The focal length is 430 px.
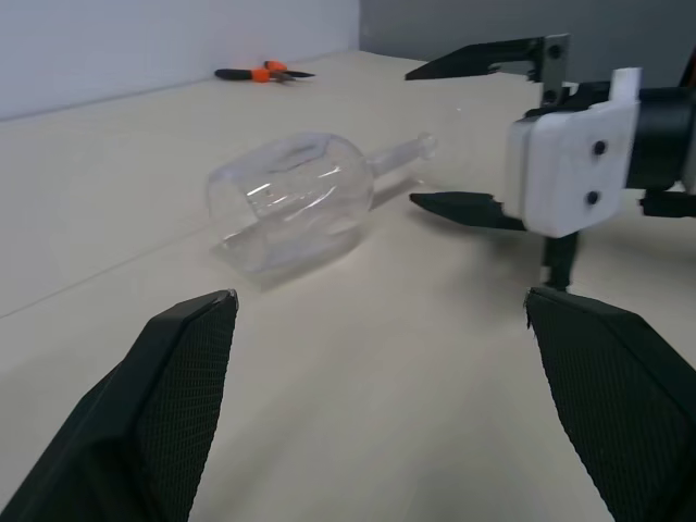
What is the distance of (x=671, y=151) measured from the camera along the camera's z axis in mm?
188

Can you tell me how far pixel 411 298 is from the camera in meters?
0.242

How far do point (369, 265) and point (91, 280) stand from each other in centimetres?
17.2

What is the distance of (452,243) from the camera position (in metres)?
0.287

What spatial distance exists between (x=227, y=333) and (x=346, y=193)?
18.0 cm

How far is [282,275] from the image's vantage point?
0.860 ft

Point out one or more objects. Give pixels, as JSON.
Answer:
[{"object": "glass", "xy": [295, 202]}]

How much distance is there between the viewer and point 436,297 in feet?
0.792

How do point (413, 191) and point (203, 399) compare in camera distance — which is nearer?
point (203, 399)

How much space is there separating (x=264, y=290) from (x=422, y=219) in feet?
0.429

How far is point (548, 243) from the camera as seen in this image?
0.668 ft

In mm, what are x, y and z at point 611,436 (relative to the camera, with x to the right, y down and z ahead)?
(44, 29, 71)

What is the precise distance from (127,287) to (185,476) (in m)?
0.215

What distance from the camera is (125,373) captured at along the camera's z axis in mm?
64

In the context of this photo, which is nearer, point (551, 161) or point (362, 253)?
point (551, 161)

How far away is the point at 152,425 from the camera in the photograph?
0.061m

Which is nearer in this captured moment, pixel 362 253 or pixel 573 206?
pixel 573 206

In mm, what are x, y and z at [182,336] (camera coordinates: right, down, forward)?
(-28, 12, 71)
